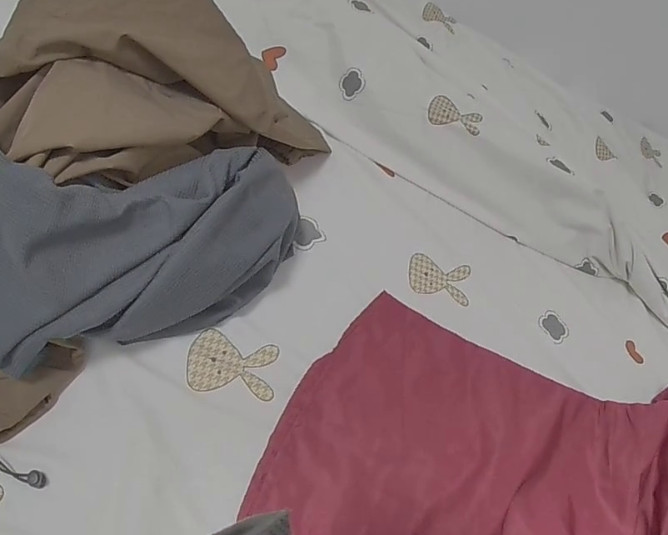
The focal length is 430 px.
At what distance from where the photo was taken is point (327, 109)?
63.1cm

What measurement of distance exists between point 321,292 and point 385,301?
6.7 centimetres

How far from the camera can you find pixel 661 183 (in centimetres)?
78.7

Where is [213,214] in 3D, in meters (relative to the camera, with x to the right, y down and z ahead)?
(-0.096, -0.042, 0.354)

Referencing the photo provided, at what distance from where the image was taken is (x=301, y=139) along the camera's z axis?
51.6 cm

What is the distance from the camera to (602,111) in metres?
0.819

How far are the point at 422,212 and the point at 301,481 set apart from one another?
0.369 meters

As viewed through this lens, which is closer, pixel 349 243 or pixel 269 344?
pixel 269 344

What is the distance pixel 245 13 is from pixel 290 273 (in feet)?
1.552

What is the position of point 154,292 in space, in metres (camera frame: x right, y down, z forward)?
(-0.138, 0.017, 0.338)

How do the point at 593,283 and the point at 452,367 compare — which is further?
the point at 593,283

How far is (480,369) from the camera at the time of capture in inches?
16.67

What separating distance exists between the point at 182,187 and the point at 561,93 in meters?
0.787

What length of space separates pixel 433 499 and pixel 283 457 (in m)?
0.132

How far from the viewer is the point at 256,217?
0.390 meters

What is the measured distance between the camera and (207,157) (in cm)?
39.0

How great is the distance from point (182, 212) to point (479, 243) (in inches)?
14.82

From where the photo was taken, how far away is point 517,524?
0.329m

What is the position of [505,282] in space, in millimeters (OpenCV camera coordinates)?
(220, 17, 528)

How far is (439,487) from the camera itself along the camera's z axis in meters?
0.338

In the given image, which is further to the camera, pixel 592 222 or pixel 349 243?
pixel 592 222
